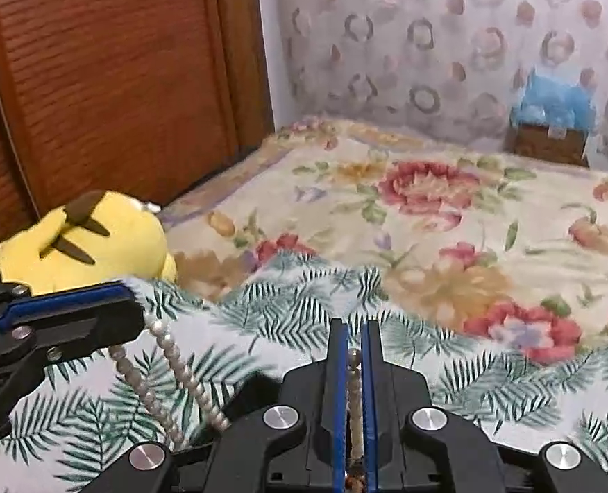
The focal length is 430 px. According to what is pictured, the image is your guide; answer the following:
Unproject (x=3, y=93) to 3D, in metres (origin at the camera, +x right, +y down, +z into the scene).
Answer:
(-0.638, -0.302, 0.685)

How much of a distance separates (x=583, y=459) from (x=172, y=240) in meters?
0.93

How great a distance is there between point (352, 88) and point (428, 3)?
605 mm

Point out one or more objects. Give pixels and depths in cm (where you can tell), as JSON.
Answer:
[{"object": "pearls", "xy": [179, 375]}, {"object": "slatted wardrobe", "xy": [10, 38], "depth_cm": 65.6}]

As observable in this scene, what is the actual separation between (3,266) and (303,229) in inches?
26.08

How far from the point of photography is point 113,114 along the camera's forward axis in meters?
0.96

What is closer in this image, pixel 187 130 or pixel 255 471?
pixel 255 471

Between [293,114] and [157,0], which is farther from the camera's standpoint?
[293,114]

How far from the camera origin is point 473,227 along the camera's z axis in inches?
36.91

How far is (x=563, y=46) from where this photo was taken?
1460 mm

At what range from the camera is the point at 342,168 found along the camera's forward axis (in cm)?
123.0

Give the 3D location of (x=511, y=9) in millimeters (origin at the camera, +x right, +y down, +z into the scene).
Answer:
(880, -1036, 1489)

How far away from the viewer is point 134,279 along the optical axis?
1.548ft

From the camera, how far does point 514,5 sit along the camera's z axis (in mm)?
1470

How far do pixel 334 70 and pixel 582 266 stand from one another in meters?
1.70

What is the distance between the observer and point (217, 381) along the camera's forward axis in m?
0.34

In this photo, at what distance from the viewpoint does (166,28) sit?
3.377 ft

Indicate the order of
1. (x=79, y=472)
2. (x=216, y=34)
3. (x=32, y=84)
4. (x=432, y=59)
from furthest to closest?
(x=432, y=59), (x=216, y=34), (x=32, y=84), (x=79, y=472)
